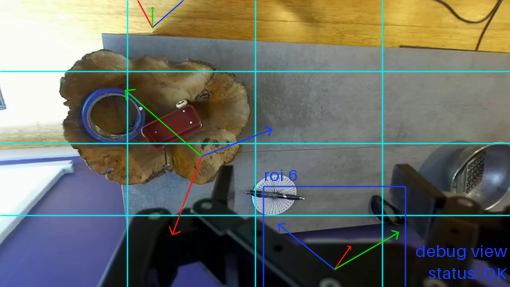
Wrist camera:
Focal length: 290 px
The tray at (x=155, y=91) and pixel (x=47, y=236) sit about 555 mm from each other.
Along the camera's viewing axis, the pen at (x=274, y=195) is 662 mm out.
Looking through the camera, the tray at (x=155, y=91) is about 519 mm away.
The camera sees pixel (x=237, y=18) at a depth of 1271 mm.
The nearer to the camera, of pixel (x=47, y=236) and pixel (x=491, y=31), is pixel (x=47, y=236).
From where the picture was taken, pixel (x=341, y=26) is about 1372 mm away.
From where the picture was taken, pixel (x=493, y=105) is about 714 mm away.
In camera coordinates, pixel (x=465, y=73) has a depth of 666 mm.
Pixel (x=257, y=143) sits 618 mm from the camera.
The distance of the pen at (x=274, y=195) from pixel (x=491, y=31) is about 1620 mm.
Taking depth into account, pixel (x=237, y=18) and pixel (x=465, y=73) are 908 mm apart.
